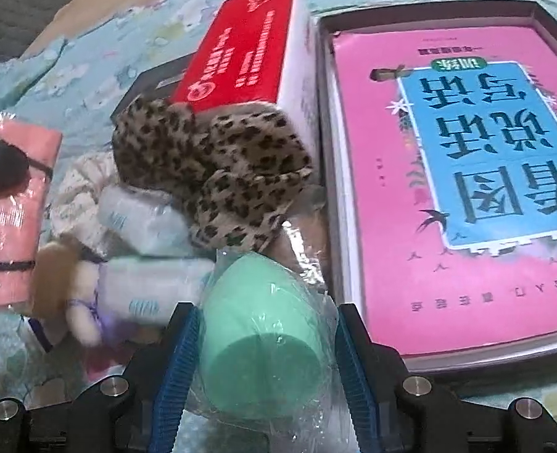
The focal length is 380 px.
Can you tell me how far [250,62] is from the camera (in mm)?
203

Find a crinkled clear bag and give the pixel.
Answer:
[258, 317]

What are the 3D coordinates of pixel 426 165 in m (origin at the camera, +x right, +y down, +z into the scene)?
(0.094, -0.038, 0.227)

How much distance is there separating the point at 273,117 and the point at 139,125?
66 millimetres

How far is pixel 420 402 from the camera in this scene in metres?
0.070

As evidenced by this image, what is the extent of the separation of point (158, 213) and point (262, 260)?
8.0cm

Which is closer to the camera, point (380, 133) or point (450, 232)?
point (450, 232)

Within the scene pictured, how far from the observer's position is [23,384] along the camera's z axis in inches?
8.66

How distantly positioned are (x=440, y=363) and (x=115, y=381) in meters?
0.134

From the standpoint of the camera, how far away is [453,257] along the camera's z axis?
190 mm

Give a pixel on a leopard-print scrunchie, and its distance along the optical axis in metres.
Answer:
[214,162], 0.178 metres

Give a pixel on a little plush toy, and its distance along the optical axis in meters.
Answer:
(73, 286), 0.203 meters

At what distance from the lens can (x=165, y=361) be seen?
0.279 feet

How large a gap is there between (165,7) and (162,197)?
19.97 inches

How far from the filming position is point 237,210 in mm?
185

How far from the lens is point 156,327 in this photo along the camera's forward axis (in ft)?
0.601

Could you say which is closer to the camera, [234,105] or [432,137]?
[234,105]

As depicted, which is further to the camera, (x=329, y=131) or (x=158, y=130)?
(x=329, y=131)

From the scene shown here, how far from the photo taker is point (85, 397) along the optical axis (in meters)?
0.070

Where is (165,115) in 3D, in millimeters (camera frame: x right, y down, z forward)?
(-53, -52, 168)

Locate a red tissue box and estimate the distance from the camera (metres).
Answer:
(247,57), 0.209 metres
